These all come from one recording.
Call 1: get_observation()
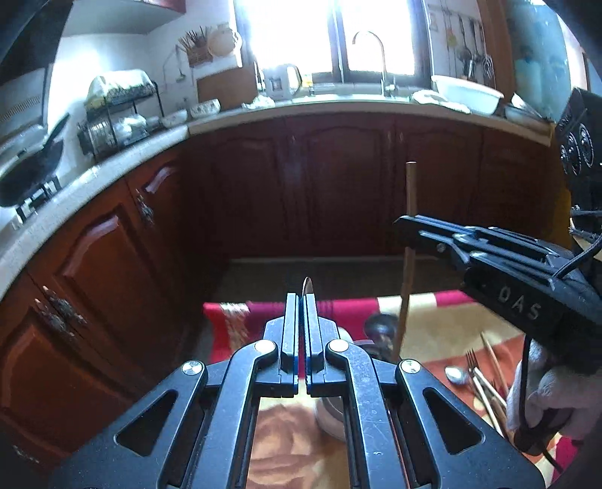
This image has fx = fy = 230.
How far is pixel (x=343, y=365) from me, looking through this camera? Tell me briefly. About 73 mm.
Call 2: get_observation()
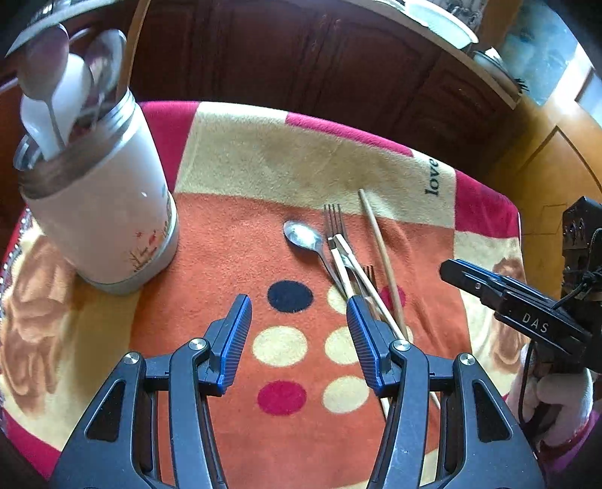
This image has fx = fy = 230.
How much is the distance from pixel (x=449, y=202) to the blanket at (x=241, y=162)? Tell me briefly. Approximately 268 mm.
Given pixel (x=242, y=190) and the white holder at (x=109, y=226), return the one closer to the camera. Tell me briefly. The white holder at (x=109, y=226), it seems.
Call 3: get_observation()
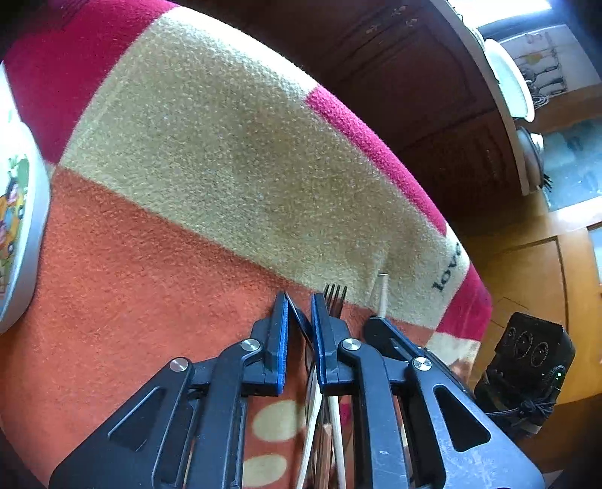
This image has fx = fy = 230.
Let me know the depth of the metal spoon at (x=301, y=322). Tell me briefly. 126 mm or so.
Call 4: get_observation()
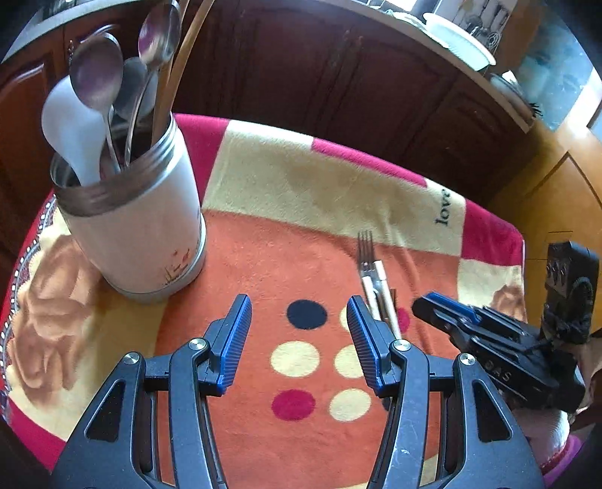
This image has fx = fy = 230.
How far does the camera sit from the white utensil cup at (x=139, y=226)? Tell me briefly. Around 102 mm.
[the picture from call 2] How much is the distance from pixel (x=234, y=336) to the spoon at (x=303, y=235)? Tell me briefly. Estimated: 137 mm.
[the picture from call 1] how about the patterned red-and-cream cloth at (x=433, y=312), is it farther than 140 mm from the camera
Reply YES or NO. YES
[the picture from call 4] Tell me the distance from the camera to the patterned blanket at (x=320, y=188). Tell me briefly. Maybe 242 mm.
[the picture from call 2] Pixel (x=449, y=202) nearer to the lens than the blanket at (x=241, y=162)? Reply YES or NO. NO
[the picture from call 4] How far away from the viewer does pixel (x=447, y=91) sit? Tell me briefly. Around 605 mm.
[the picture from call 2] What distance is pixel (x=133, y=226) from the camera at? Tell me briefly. Somewhere near 111 mm.
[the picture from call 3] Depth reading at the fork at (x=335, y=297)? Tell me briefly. Approximately 145 mm.
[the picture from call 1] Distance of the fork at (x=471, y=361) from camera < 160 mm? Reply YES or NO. NO
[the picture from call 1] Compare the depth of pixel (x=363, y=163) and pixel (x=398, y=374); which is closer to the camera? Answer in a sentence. Pixel (x=398, y=374) is the nearer one.
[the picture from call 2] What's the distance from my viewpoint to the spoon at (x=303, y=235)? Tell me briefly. About 213 mm from the camera.
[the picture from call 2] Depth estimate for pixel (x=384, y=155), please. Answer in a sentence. The camera is 239 mm from pixel (x=384, y=155).
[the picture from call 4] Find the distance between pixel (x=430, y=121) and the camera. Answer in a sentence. Pixel (x=430, y=121) sits about 739 mm away.
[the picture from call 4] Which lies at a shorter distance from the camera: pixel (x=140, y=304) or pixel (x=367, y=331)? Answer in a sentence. Pixel (x=367, y=331) is closest.
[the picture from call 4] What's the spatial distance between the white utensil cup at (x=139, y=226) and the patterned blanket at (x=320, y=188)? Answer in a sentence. I'd say 184 mm.
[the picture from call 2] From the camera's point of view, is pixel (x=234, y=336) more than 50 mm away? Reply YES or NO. YES
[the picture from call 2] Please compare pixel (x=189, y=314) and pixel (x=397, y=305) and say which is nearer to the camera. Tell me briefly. pixel (x=189, y=314)
